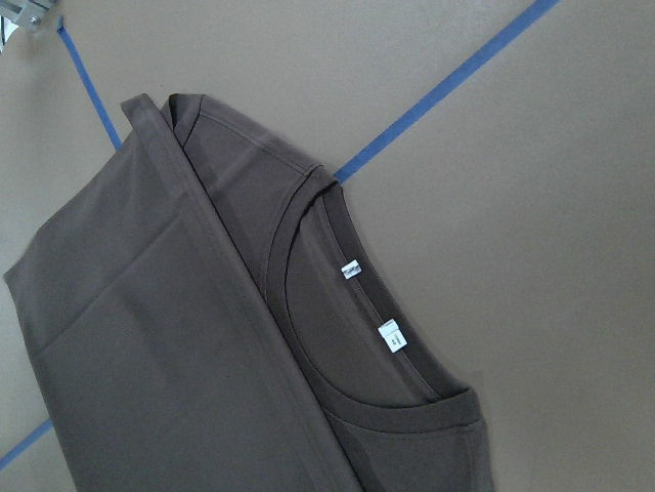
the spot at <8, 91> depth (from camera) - 54.6 centimetres.
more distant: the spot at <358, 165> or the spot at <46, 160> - The spot at <46, 160>.
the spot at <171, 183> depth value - 42.0 centimetres.
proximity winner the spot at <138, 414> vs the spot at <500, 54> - The spot at <500, 54>.
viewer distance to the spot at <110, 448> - 43.3 centimetres.
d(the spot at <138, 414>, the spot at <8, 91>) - 40.5 centimetres.
